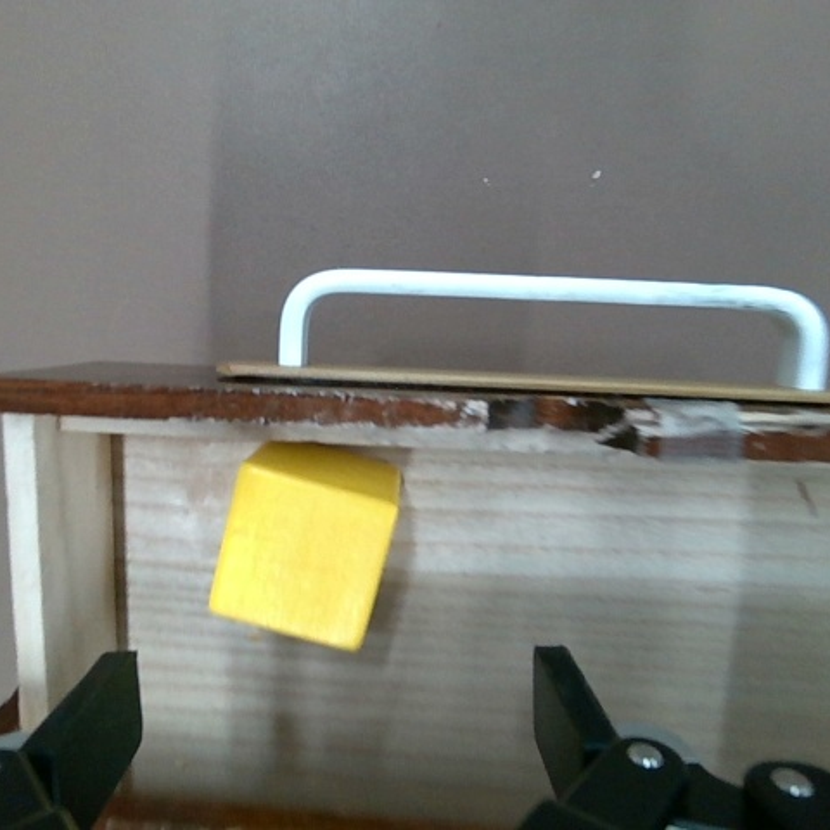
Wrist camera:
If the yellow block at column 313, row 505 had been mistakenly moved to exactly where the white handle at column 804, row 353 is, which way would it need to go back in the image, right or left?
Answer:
Left.
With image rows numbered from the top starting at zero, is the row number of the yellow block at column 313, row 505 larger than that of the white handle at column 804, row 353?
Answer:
Yes.
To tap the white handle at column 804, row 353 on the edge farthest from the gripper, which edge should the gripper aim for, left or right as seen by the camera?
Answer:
Right.
